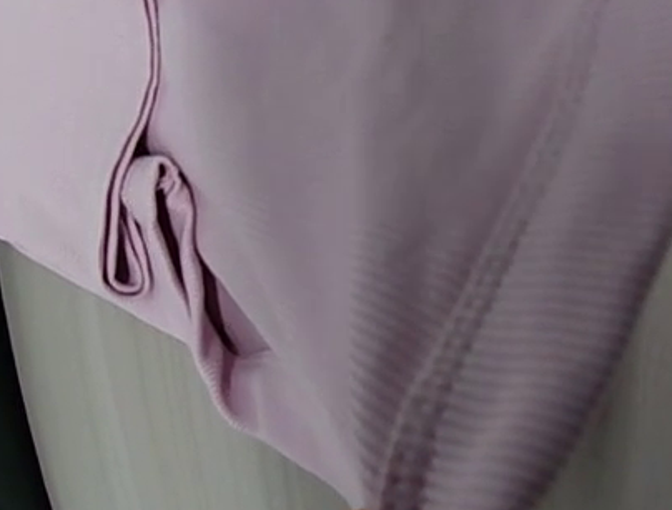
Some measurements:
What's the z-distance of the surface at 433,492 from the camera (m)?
0.067 m

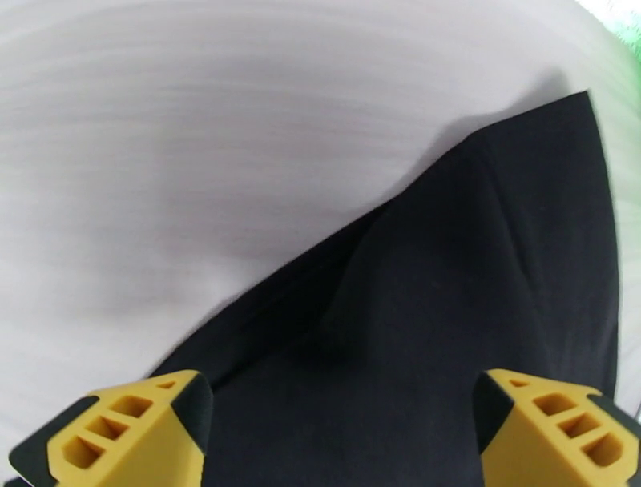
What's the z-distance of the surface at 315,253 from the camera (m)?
0.128 m

